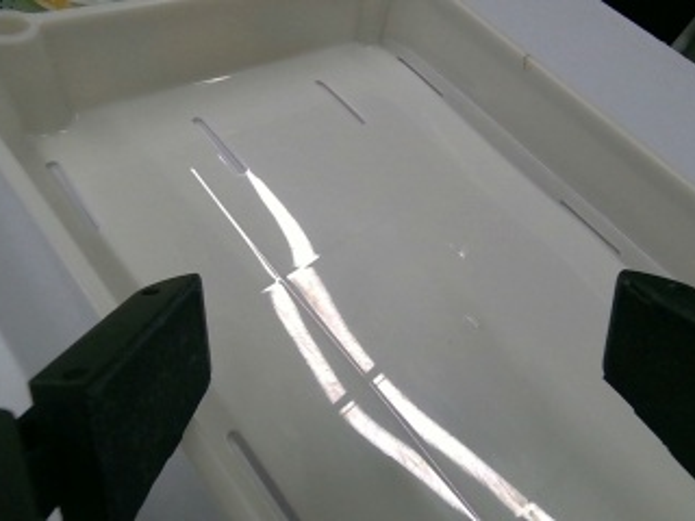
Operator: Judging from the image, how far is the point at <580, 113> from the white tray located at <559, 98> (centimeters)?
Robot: ~1.2 cm
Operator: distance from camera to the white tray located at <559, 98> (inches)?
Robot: ~8.1 in
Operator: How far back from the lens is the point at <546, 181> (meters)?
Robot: ~0.221 m
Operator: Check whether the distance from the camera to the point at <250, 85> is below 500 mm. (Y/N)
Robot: Y
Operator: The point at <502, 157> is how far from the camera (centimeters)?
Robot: ~22.6 cm
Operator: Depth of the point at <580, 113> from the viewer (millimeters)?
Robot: ~201 mm
